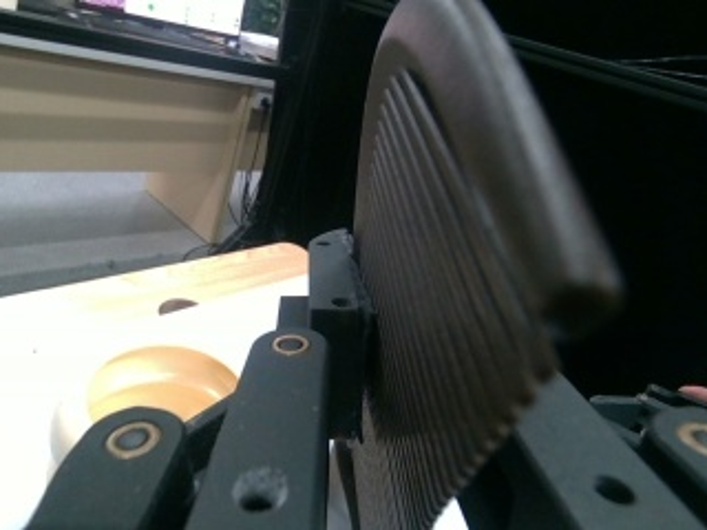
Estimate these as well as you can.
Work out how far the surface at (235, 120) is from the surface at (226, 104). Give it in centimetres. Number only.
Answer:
7.5
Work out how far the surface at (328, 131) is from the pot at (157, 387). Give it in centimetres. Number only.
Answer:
129.4
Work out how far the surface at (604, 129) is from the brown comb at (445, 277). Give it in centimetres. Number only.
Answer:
117.0
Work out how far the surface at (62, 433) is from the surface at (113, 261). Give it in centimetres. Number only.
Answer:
161.6
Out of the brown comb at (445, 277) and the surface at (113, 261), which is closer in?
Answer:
brown comb at (445, 277)
